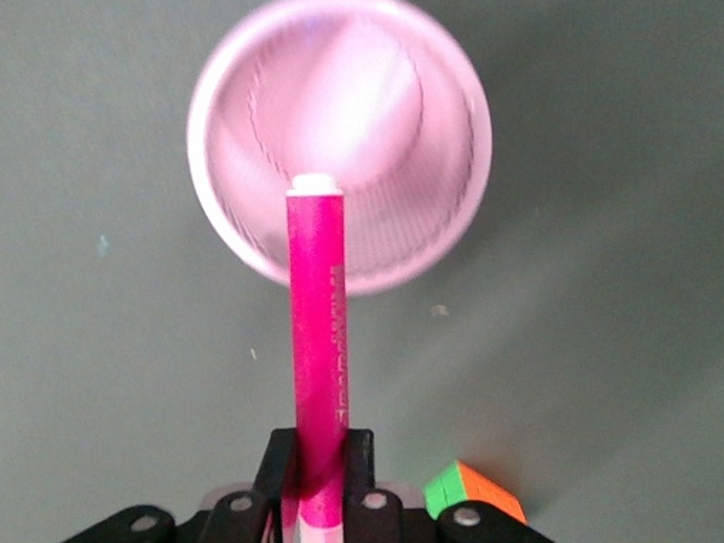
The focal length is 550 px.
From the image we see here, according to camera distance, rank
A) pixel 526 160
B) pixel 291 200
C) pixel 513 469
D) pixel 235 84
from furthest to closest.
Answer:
pixel 513 469, pixel 526 160, pixel 235 84, pixel 291 200

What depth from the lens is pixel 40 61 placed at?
0.763ft

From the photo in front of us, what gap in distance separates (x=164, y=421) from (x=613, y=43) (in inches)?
11.92

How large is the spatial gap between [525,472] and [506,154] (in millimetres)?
209

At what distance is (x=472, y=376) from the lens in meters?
0.32

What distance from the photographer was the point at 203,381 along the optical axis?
0.31 metres

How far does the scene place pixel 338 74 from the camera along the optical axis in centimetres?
23.5

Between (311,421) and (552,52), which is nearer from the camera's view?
(311,421)

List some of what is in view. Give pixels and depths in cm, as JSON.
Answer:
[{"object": "pink marker", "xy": [318, 342], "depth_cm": 14.3}, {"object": "pink cup", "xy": [341, 143], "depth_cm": 24.9}]

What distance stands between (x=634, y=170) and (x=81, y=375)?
308mm

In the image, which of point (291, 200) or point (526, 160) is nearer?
point (291, 200)

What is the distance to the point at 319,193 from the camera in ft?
0.45

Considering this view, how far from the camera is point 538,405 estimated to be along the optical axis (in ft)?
1.08

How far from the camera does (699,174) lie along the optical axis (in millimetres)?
272

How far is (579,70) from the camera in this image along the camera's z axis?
0.25 metres

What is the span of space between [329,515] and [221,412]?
18.1 centimetres

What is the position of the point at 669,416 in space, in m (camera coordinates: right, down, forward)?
(0.190, 0.090, 0.340)

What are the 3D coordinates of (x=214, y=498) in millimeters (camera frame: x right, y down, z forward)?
(-35, 53, 128)
